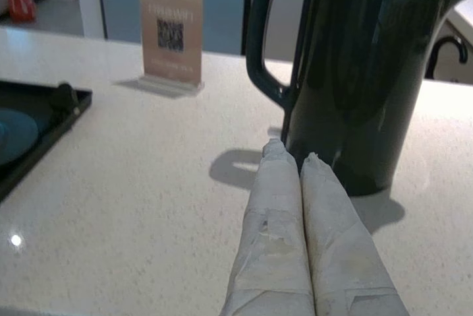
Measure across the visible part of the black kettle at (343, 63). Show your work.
True size ≈ 19.1 cm
Opposite edges: (247, 25), (418, 93)
Size in pixels = √((418 - 247)² + (93 - 25)²) = 184 px
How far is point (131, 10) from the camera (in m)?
1.827
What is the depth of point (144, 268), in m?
0.373
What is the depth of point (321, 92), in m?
0.430
